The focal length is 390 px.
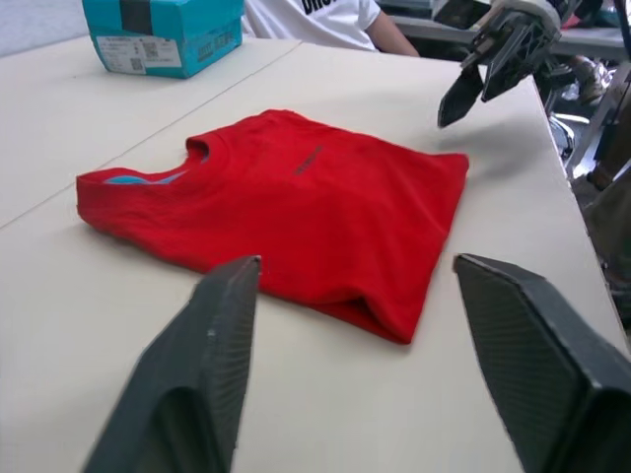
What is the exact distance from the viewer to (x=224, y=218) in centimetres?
26.7

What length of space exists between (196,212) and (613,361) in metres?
0.249

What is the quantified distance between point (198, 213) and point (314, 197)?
81 millimetres

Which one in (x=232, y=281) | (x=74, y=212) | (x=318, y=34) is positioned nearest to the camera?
(x=232, y=281)

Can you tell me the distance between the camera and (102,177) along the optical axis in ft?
0.897

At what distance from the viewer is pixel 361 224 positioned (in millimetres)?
255

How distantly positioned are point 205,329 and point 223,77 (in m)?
0.567

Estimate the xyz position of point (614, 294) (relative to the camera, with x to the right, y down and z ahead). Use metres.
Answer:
(0.196, 0.038, 0.250)

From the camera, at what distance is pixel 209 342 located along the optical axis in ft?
0.199

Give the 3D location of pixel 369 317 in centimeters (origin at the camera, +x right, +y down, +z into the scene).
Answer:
(3.0, 4.5, 21.3)

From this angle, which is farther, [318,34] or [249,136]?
[318,34]

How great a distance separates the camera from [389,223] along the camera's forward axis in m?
0.262

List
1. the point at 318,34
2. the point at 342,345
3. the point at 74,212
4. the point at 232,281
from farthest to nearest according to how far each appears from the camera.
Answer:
the point at 318,34 → the point at 74,212 → the point at 342,345 → the point at 232,281

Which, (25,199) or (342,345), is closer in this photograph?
(342,345)

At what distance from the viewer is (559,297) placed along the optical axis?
0.226 feet

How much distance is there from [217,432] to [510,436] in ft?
0.178

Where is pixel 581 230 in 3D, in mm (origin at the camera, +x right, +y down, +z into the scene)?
(209, -4, 301)

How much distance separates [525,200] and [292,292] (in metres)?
0.229

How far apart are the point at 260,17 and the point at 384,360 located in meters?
0.864

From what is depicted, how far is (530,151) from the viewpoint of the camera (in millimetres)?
396

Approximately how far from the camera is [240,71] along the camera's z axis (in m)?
0.590

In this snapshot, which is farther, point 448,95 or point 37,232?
point 448,95

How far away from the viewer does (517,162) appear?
14.85 inches
